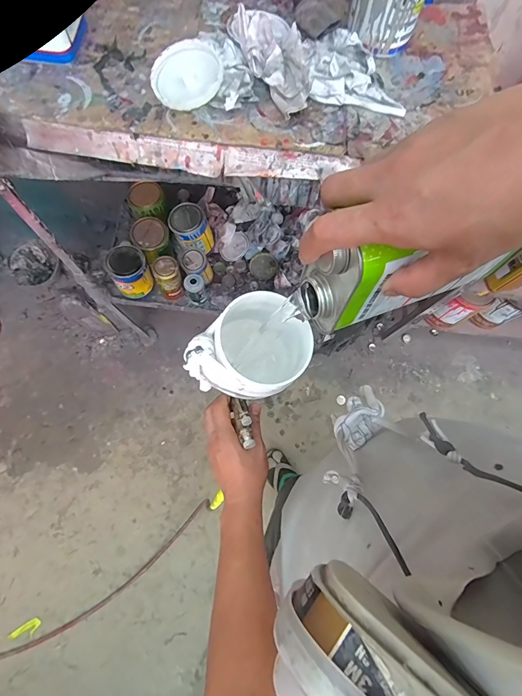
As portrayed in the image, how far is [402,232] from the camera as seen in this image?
194mm

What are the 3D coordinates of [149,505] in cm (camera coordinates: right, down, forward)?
(-40.6, 57.2, 130.1)

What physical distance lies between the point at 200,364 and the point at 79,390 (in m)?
1.272

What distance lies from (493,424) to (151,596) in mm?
1418

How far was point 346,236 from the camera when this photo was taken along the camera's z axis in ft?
0.689

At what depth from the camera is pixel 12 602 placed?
3.992 feet

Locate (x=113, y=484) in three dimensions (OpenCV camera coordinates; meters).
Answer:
(-0.543, 0.503, 1.317)

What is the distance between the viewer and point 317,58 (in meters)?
0.515

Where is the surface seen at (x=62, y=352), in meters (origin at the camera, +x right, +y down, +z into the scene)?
(-0.790, 0.019, 1.427)

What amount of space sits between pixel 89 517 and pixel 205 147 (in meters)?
1.301

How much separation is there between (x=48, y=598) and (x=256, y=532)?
4.049 feet

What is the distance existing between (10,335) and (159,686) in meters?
1.345

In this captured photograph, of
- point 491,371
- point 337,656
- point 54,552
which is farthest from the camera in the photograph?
point 491,371

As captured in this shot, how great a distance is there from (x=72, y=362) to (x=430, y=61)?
1426mm

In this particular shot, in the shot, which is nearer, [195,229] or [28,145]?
[28,145]

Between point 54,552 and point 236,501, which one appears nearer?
point 236,501

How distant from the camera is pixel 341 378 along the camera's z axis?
1.445m

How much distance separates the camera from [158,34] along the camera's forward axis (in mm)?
539

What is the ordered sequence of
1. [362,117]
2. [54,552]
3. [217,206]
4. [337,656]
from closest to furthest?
[337,656]
[362,117]
[217,206]
[54,552]

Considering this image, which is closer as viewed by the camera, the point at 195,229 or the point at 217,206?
the point at 195,229

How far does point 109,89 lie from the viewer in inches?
19.82

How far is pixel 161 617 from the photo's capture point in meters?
1.187

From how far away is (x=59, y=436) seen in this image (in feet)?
4.511
